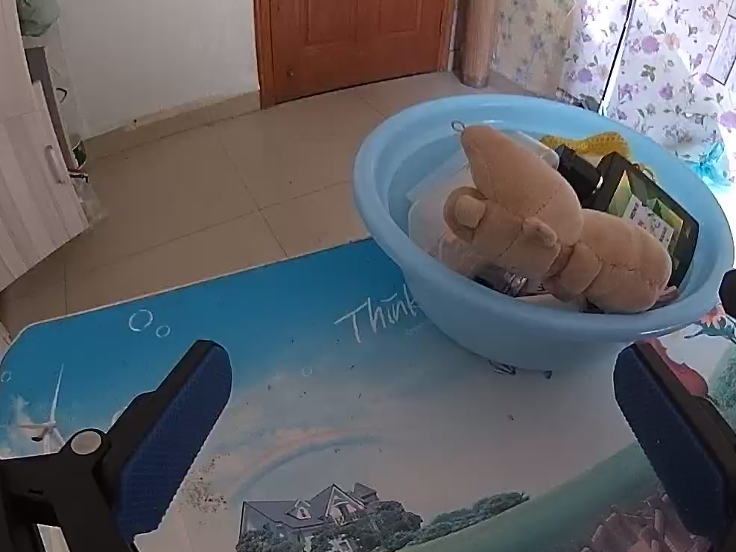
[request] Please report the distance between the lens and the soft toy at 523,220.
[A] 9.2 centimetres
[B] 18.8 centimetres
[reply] B
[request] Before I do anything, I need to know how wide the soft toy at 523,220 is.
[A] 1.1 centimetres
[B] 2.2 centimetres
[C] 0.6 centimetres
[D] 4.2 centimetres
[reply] D
